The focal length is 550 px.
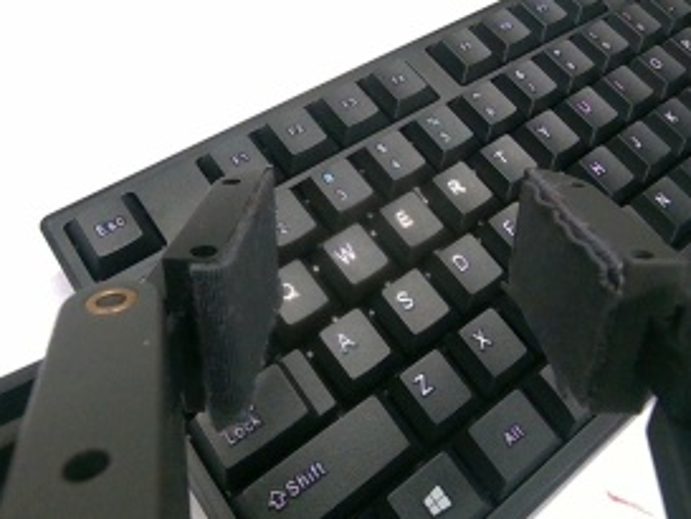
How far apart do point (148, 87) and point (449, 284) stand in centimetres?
12.2

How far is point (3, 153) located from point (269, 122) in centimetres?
8.4

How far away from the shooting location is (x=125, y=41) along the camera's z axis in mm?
195

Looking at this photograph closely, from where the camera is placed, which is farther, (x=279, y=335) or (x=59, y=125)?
(x=59, y=125)

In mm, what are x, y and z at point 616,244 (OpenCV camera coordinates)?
(40, -2, 80)

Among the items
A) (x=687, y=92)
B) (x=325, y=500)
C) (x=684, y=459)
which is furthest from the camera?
(x=687, y=92)

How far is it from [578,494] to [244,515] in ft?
0.277

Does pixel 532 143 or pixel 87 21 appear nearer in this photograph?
pixel 532 143

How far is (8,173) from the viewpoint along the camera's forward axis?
16.7cm

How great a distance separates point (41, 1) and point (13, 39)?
2.0cm

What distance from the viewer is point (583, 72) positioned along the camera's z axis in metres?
0.179

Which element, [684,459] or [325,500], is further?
[325,500]

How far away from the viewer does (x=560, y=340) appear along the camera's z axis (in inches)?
3.58

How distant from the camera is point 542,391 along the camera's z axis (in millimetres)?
132

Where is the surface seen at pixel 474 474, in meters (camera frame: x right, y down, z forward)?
(0.030, 0.049, 0.124)

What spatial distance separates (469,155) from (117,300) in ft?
0.382

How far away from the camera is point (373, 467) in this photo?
0.392 ft

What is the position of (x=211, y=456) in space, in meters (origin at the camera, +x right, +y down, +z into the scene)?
(-0.029, 0.043, 0.119)

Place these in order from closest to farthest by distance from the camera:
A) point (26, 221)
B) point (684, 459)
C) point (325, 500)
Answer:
point (684, 459)
point (325, 500)
point (26, 221)

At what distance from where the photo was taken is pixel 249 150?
0.498 ft

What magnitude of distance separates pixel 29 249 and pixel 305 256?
8.0 centimetres

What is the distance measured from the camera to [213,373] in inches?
3.26

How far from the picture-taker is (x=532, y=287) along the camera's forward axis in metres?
0.102
